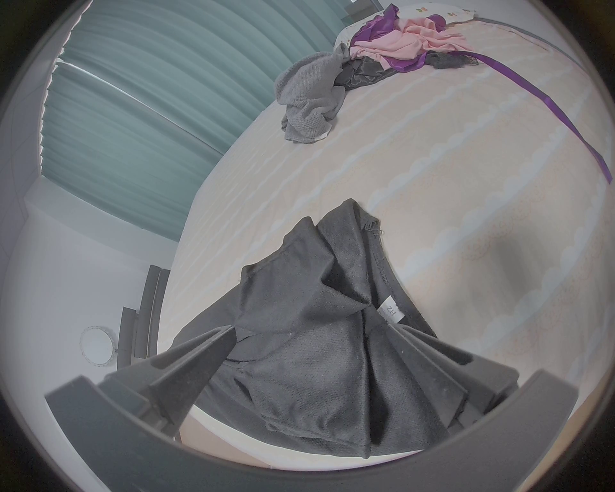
Input: What is the depth value of the spot at (296, 275)?
[A] 0.17 m [B] 0.30 m
Output: [A]
Input: Need to know how much deeper the spot at (410, 114) is than the spot at (214, 337).
[A] 0.81 m [B] 0.39 m [C] 0.19 m [D] 0.09 m
Output: [D]
Input: the spot at (335, 280) further than 0.08 m from cam
[A] No [B] Yes
Output: [B]
Input: What depth does the camera see the spot at (426, 204) at?
[A] 0.24 m [B] 0.07 m [C] 0.13 m [D] 0.46 m
Output: [C]
Input: The spot at (192, 295) and the spot at (302, 287): which of them is farther from the lens?
[A] the spot at (192, 295) [B] the spot at (302, 287)
Output: [A]
Input: Judging from the image, how far is the spot at (335, 280) from the spot at (426, 204)?
[A] 0.05 m [B] 0.11 m [C] 0.04 m [D] 0.07 m
Output: [B]
